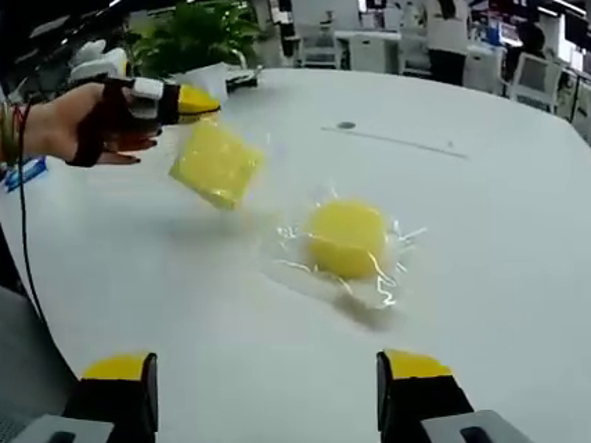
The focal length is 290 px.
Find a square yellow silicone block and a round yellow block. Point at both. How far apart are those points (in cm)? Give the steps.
Square yellow silicone block: at (216, 164), depth ≈ 31.5 cm
Round yellow block: at (345, 237), depth ≈ 27.1 cm
Offset in the image plane ≈ 15.2 cm
Depth offset = 31.5 - 27.1 = 4.4 cm
Straight-line distance = sqrt(offset in the image plane^2 + depth offset^2) = sqrt(15.2^2 + 4.4^2) = 15.8 cm
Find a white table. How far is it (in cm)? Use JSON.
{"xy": [514, 260], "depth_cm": 24.5}
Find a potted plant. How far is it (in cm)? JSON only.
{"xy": [193, 36], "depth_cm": 63.1}
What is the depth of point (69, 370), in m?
0.232
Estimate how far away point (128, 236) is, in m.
0.388
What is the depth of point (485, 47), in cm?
201.9
